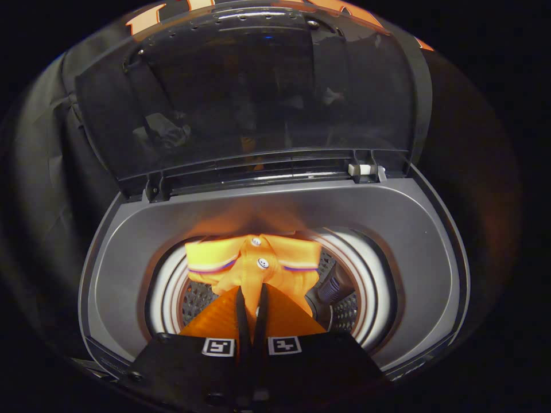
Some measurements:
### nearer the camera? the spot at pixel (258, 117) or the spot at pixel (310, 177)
The spot at pixel (258, 117)

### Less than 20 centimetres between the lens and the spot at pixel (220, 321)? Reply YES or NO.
YES

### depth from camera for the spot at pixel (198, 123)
13.5 centimetres

